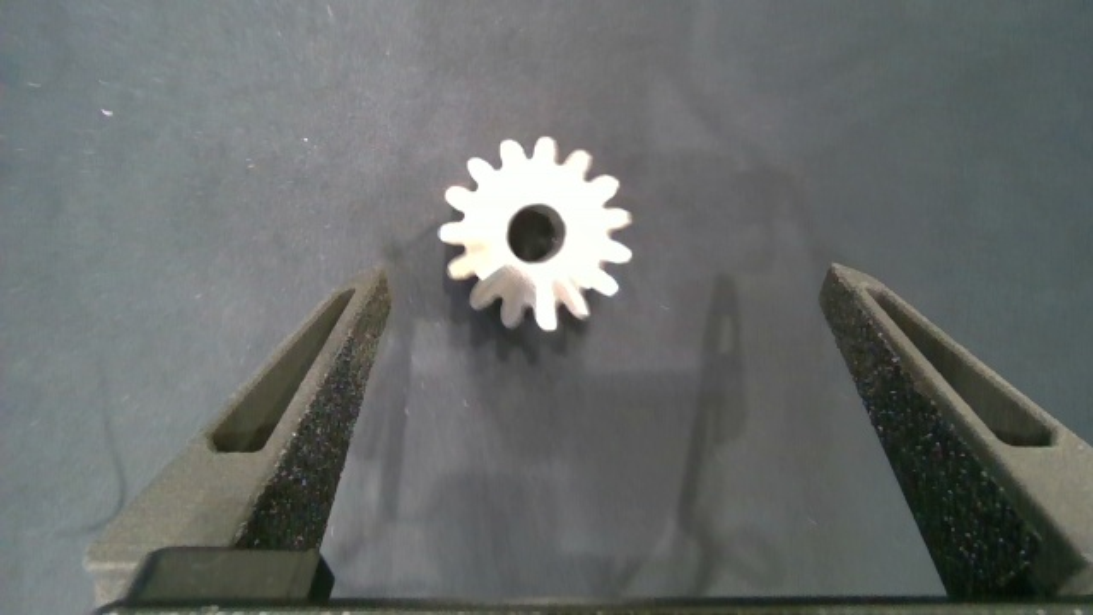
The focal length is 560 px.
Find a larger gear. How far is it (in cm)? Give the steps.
Location: (552, 262)
Opposite edges: (447, 265), (606, 207)
Apparent size = sqrt((606 - 447)^2 + (265 - 207)^2) = 169 px
Real size ≈ 4.4 cm
Depth = focal length * real size / apparent size = 560 * 4.4 / 169 = 14.6 cm
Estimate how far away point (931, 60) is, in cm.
18.3
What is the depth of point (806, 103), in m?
0.179
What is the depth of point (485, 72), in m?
0.166
